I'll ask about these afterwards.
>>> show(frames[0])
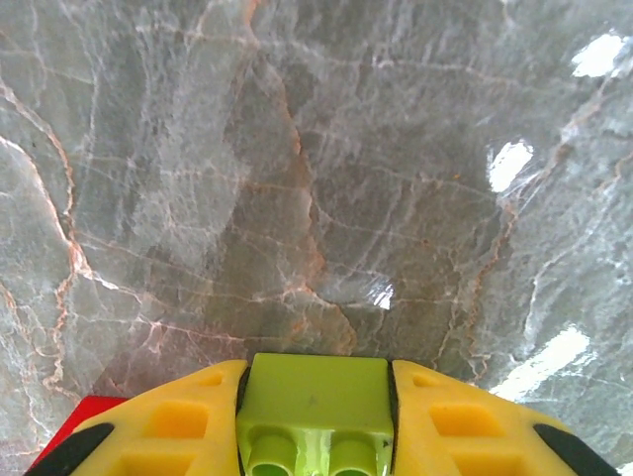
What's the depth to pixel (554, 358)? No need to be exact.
Approximately 84 millimetres.
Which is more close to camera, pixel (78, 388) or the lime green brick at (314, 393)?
The lime green brick at (314, 393).
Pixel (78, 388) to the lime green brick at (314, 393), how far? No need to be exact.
Approximately 75 millimetres.
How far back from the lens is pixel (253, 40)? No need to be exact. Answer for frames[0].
Approximately 61 millimetres.
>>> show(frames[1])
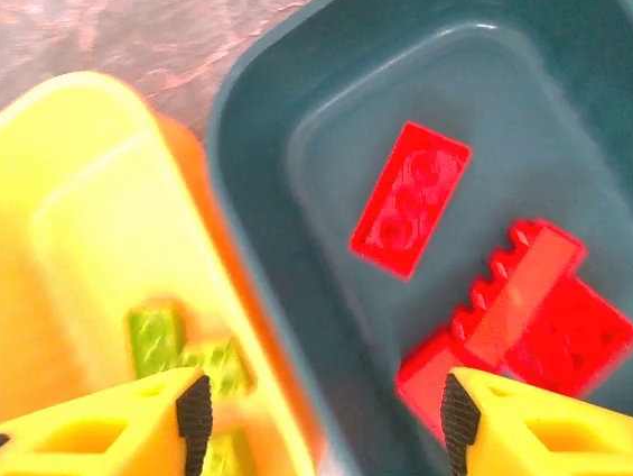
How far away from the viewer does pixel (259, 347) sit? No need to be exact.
Approximately 177 millimetres.
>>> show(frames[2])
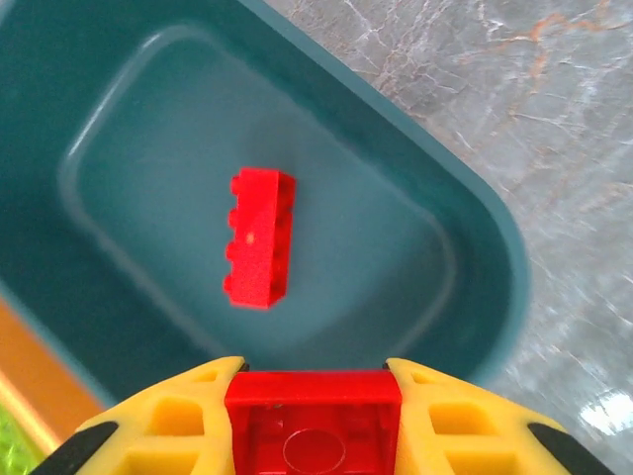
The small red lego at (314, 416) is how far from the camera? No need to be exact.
Approximately 68 millimetres.
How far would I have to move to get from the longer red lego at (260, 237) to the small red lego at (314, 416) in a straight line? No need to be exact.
Approximately 116 millimetres.
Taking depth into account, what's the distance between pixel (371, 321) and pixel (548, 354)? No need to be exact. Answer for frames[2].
Approximately 88 millimetres.
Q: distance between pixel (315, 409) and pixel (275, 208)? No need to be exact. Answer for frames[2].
Approximately 118 millimetres.
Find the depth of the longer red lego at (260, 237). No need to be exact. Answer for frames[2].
Approximately 177 millimetres.
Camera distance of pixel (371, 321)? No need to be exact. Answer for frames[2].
Approximately 199 millimetres.
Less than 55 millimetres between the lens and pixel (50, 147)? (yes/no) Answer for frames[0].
No.
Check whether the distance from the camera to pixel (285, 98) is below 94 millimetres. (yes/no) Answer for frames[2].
No.
